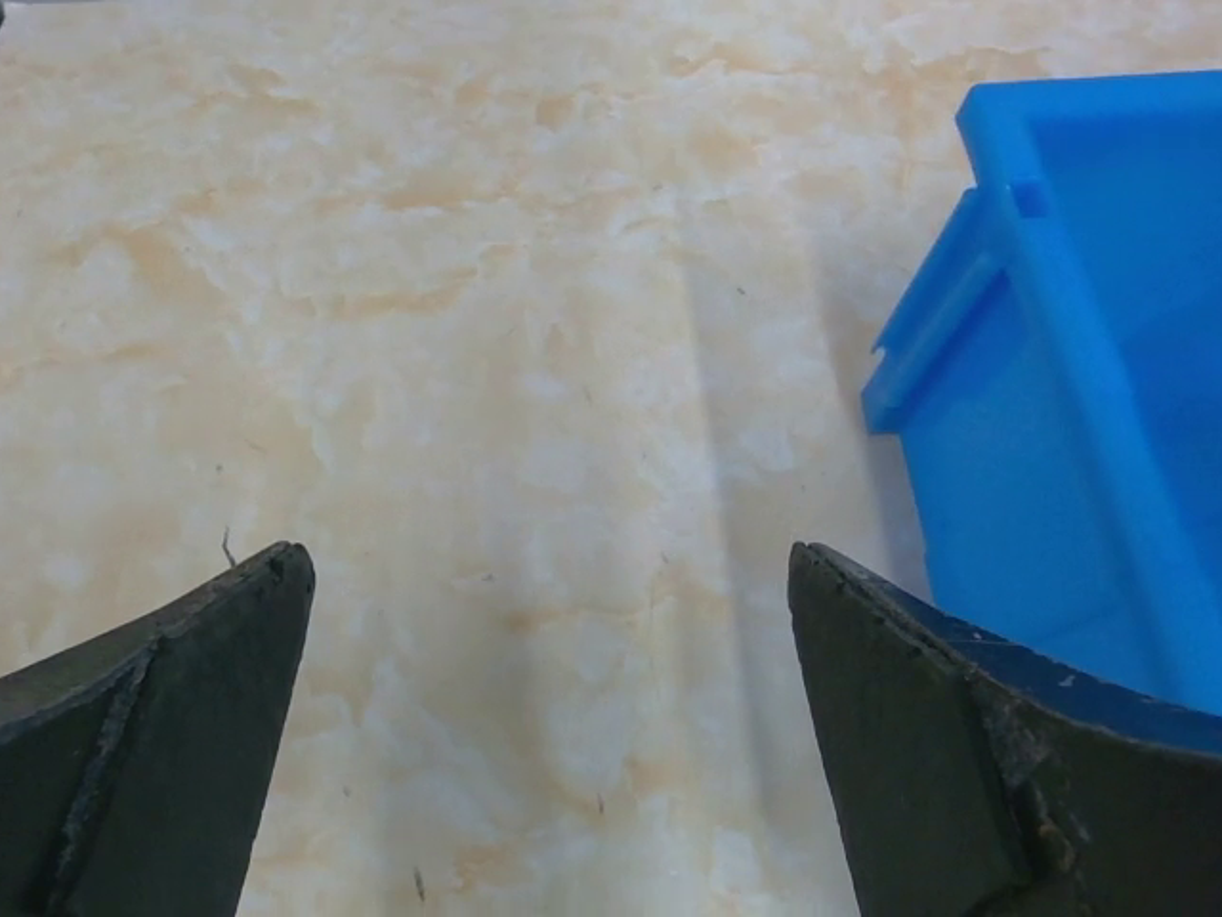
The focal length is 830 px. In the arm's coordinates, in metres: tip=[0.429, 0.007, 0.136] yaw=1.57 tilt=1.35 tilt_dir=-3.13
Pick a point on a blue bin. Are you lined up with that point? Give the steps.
Blue bin: pixel (1102, 390)
Spot straight below the gripper: (571, 699)
Offset right in the picture ~ 0.113 m
Offset up in the picture ~ 0.038 m
Picture right, in the arm's axes = (cos(yaw), sin(yaw)) = (cos(1.57), sin(1.57)) = (0.001, 1.000)
Picture up, in the arm's axes = (-sin(yaw), cos(yaw)) = (-1.000, 0.001)
Move = offset right * picture right + offset up * picture up = 0.113 * (0.001, 1.000) + 0.038 * (-1.000, 0.001) = (-0.038, 0.113) m
Goal = tip + move = (0.429, 0.007) + (-0.038, 0.113) = (0.391, 0.120) m
Distance to move = sqrt((-0.038)**2 + 0.113**2) = 0.119 m
Lined up (within 0.02 m)? 0.119 >= 0.02, so no
